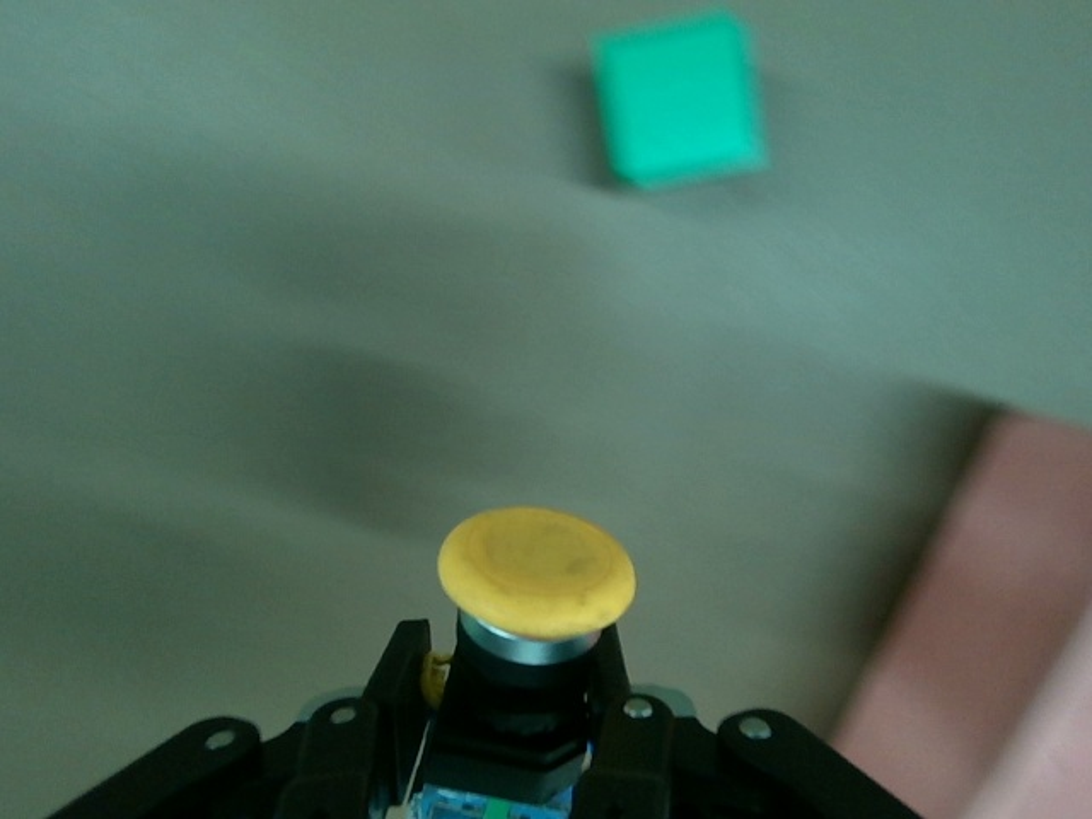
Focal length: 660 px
- Is the button @ (x=536, y=572) more than 6 cm wide, edge to edge? Reply YES or NO.
- NO.
- How far back from the lens is the button @ (x=536, y=572)?
- 12.9 cm.
